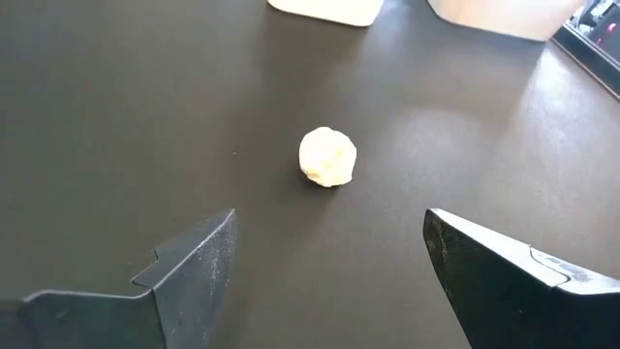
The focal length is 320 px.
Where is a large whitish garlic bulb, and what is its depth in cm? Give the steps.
Pixel: (327, 151)
Endpoints: (327, 127), (327, 186)
Span in pixels = 186 - 127 = 59 px
True span ≈ 3.3 cm
Depth = focal length × true span / span in pixels = 320 × 3.3 / 59 = 17.9 cm
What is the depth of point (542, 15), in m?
0.397
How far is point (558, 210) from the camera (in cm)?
21.9
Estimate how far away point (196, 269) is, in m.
0.075
